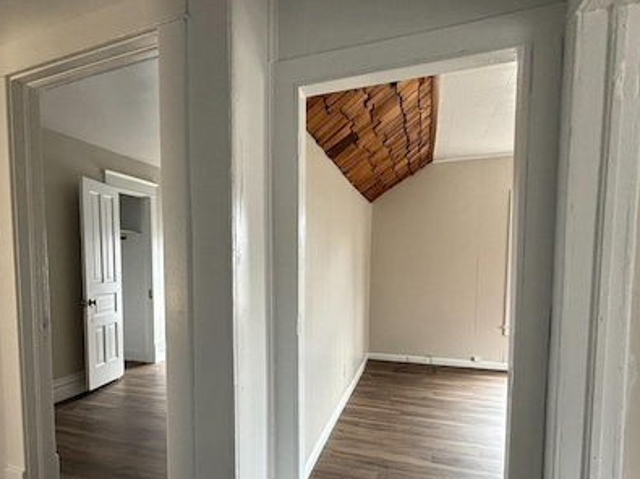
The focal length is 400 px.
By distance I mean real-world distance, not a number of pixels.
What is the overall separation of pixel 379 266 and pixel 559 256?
166 inches

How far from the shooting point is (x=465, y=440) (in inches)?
118

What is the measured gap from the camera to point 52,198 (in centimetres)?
330

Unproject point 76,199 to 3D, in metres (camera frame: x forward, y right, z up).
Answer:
(3.62, -2.40, 0.39)

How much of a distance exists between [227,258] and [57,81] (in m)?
1.15

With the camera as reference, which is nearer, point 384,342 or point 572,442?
point 572,442

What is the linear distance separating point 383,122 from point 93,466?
3021 millimetres

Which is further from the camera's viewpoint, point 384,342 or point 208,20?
point 384,342

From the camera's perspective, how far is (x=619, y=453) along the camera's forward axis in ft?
4.60

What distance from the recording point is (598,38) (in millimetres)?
1459

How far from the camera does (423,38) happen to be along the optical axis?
167cm

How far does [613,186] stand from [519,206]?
25 centimetres

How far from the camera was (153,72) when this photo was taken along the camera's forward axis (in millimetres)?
2492

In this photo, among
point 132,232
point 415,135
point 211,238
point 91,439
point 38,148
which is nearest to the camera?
point 211,238

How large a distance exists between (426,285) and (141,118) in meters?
3.96

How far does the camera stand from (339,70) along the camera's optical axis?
1.72 m

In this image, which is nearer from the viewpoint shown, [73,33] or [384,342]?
[73,33]

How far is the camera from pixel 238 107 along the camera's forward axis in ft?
4.60

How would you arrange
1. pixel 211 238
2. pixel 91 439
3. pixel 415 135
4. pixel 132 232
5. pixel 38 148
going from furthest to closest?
1. pixel 132 232
2. pixel 415 135
3. pixel 91 439
4. pixel 38 148
5. pixel 211 238

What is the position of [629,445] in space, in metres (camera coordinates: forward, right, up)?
(1.47, 0.99, -0.70)

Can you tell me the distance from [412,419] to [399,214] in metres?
2.92

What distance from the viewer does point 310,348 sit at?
2.37 meters

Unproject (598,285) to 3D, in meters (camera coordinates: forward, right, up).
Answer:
(1.42, 0.82, -0.16)
